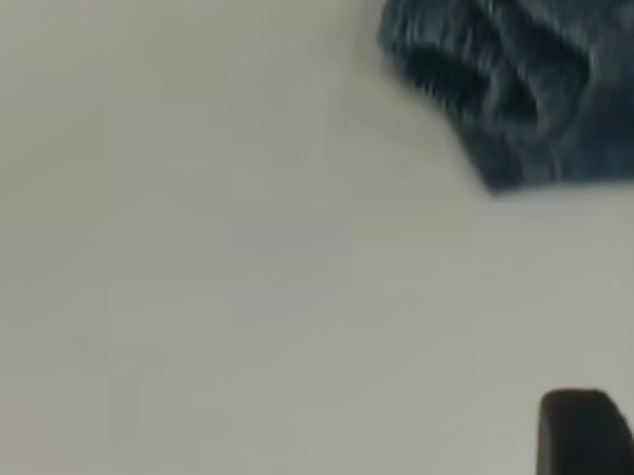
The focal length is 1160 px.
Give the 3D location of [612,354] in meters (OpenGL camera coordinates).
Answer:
(0.133, -0.053, -0.523)

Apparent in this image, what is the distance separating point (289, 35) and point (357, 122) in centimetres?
6.5

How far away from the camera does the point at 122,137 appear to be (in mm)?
617

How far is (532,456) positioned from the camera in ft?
1.707

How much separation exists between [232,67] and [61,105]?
3.81 inches

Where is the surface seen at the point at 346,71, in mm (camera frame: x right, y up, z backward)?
(15, 86, -595)

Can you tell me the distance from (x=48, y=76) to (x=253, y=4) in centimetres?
12.0

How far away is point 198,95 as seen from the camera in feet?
2.011

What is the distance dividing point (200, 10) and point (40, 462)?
0.815 feet

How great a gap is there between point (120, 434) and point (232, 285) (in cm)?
9.0

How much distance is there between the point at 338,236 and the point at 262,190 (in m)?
0.048

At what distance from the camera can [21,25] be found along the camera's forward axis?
657 millimetres

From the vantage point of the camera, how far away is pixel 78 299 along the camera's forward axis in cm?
59.6

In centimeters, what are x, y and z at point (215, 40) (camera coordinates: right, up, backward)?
(-5.4, 10.5, -62.1)

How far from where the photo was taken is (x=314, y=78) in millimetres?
598

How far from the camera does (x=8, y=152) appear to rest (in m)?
0.632

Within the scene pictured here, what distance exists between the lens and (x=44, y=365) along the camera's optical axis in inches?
23.24

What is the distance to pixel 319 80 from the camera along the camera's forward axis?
597 mm
